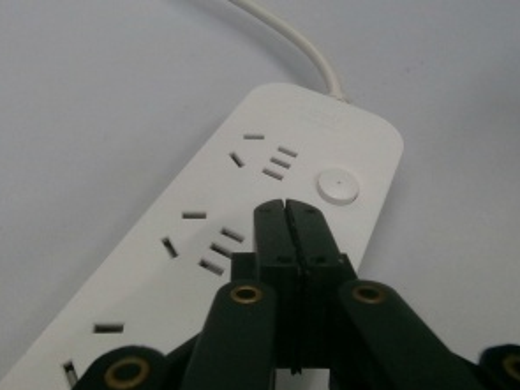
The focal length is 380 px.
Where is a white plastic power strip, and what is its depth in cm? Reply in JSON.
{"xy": [298, 147], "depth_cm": 14.2}
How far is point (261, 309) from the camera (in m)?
0.066
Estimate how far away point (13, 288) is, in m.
0.135
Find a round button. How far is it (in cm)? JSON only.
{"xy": [337, 180], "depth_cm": 13.2}
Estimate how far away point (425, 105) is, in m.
0.211
